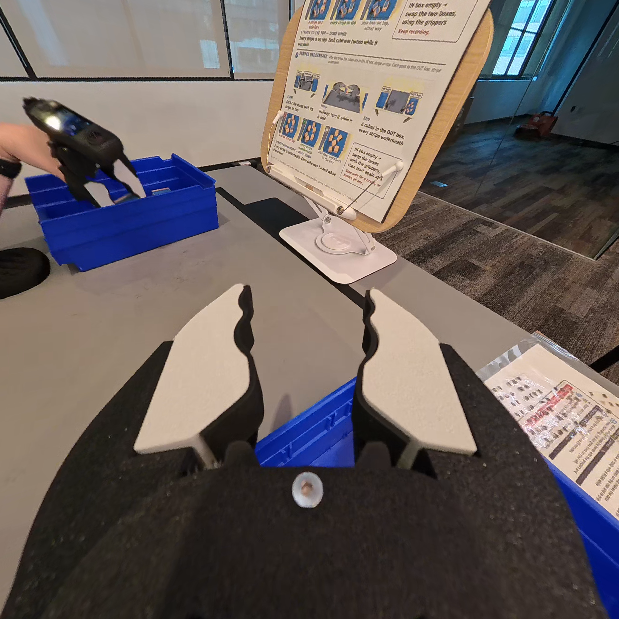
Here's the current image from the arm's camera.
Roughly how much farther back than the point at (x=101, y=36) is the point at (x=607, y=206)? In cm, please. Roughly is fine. 77 centimetres.
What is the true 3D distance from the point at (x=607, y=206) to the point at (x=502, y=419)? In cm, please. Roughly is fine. 421 centimetres.
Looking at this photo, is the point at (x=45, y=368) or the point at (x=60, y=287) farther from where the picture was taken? The point at (x=60, y=287).
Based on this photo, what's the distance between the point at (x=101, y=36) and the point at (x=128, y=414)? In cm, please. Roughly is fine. 318 centimetres.
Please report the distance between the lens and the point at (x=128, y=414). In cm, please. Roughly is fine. 7 centimetres.
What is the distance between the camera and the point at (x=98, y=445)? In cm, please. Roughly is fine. 6 centimetres.
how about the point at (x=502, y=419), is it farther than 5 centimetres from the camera Yep.
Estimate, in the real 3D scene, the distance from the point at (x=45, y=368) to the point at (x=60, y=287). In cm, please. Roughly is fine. 17 centimetres.
